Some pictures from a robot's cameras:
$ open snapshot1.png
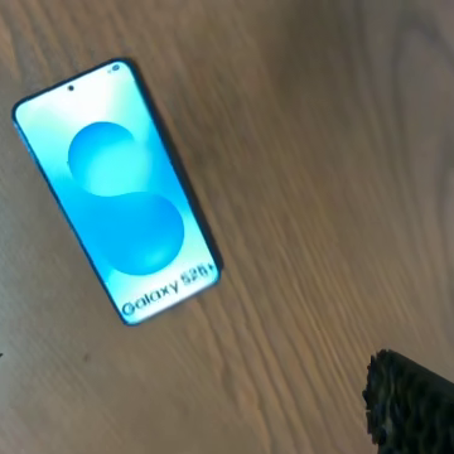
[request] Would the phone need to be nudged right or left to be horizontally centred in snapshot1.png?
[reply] right
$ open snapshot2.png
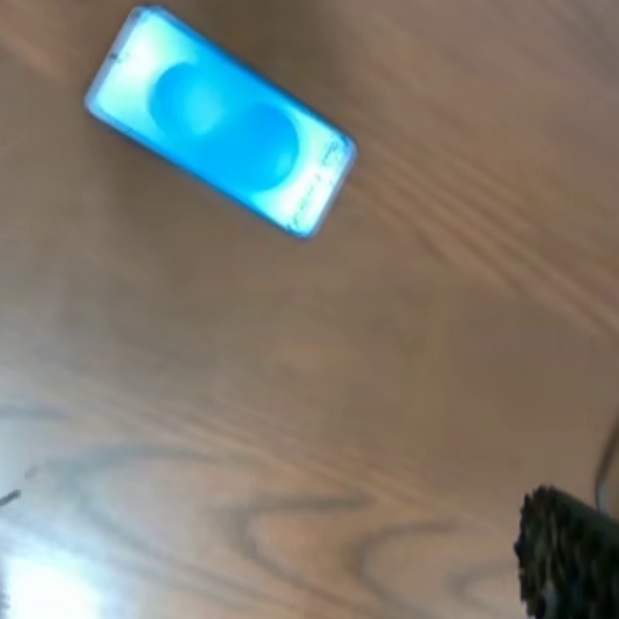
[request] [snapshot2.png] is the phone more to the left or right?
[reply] left
